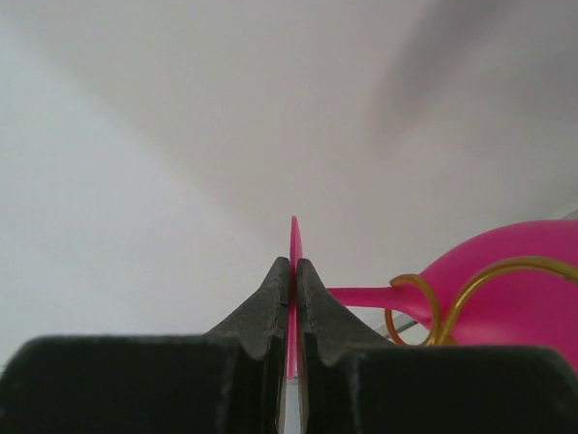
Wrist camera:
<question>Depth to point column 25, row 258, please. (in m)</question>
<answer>Somewhere near 0.454 m.</answer>
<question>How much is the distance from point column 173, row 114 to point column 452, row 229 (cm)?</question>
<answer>Around 34.5 cm, point to point.</answer>
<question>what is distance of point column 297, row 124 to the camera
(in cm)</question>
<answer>It's roughly 30.8 cm from the lens.</answer>
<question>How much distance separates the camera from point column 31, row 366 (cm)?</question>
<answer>It's about 3.3 cm away.</answer>
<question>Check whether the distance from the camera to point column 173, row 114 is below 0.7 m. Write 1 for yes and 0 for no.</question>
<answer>1</answer>
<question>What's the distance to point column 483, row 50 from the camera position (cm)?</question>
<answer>It's about 26.1 cm away.</answer>
